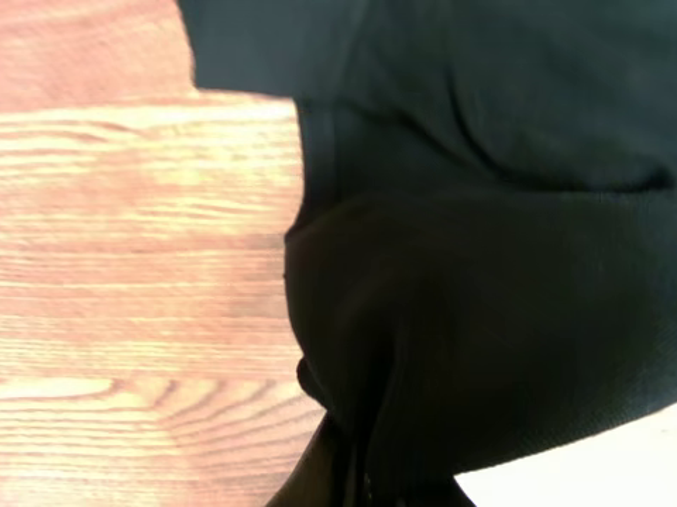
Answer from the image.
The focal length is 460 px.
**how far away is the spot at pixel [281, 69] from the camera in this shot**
22.1 cm

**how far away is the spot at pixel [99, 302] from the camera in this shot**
28.4 cm

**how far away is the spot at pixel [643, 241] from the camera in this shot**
20.6 cm

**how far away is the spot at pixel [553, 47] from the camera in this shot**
19.5 cm

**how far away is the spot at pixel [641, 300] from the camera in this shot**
20.4 cm

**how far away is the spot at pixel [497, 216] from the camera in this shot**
22.0 cm

